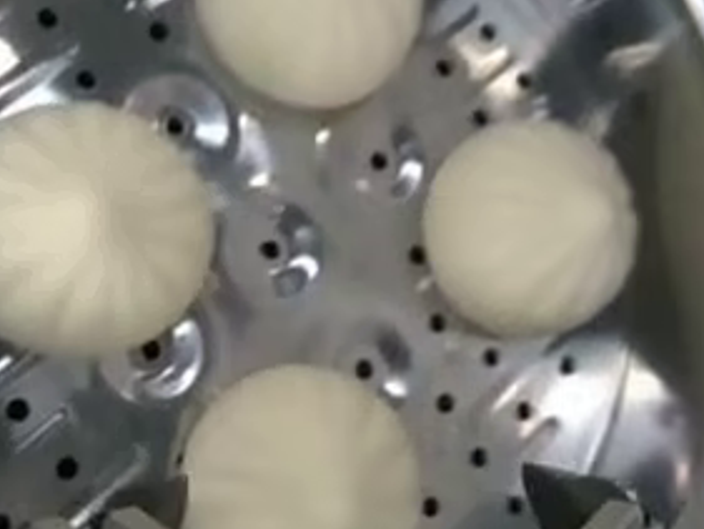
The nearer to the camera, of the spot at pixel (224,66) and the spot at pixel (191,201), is the spot at pixel (191,201).
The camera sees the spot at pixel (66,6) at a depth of 26.7 centimetres.
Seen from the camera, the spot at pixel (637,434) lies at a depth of 28.5 centimetres.
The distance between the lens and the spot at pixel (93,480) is 24.5 centimetres.
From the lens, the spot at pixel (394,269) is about 28.4 centimetres away.
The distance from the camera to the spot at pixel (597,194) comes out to 25.7 centimetres.
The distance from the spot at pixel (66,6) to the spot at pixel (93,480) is 15.1 centimetres.
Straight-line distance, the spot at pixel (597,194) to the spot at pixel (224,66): 12.8 centimetres.
